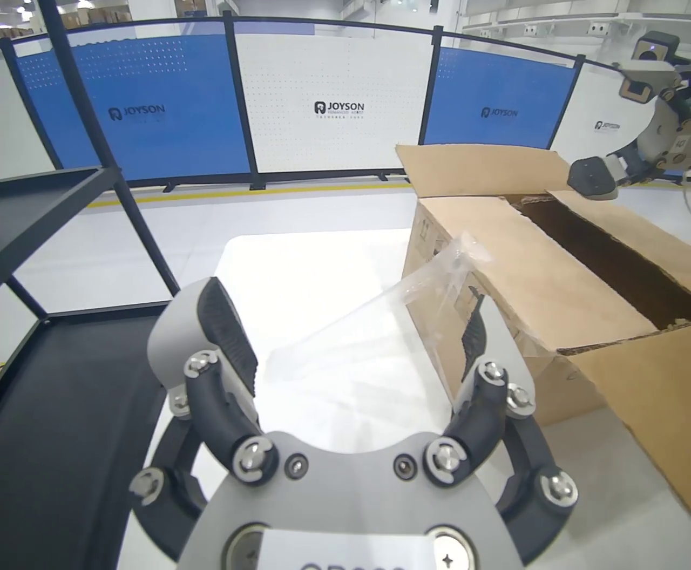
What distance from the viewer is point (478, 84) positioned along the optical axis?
209.1 cm

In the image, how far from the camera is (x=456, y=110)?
2.20 m

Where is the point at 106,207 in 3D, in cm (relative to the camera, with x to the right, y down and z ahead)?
(-192.8, -61.3, 190.7)

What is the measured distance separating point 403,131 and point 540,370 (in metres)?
2.51

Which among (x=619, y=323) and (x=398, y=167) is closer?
(x=619, y=323)

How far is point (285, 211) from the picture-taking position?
1.99 meters

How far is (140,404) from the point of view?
0.47 meters

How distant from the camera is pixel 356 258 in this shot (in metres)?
0.50

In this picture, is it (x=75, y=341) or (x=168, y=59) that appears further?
(x=168, y=59)

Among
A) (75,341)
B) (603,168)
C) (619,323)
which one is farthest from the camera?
(75,341)

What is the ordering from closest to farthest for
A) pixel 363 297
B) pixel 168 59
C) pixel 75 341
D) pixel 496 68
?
1. pixel 363 297
2. pixel 75 341
3. pixel 168 59
4. pixel 496 68

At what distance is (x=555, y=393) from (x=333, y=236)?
449 mm

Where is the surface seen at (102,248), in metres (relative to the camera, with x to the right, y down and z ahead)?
(-1.551, -0.228, 1.516)

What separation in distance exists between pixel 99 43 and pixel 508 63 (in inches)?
118.27

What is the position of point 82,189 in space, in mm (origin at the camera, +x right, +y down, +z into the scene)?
(-411, -146, 364)

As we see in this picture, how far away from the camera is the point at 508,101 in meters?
2.22

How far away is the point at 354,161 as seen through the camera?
2.31m

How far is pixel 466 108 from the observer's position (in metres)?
2.21

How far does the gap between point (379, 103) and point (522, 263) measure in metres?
2.34

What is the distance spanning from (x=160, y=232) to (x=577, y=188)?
2.11 meters

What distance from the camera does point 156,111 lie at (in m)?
1.76

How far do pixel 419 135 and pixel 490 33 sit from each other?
7.700 ft

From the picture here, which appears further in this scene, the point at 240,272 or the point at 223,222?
the point at 223,222
